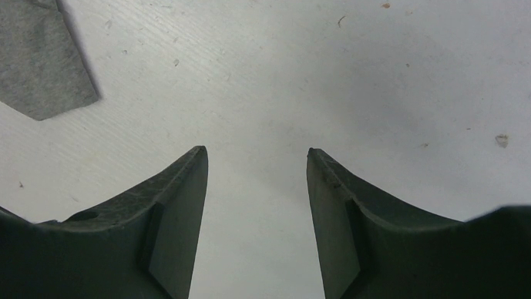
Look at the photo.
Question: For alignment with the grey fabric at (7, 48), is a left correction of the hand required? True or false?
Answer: true

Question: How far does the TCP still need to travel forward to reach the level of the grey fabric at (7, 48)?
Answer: 114 millimeters along the approach axis.

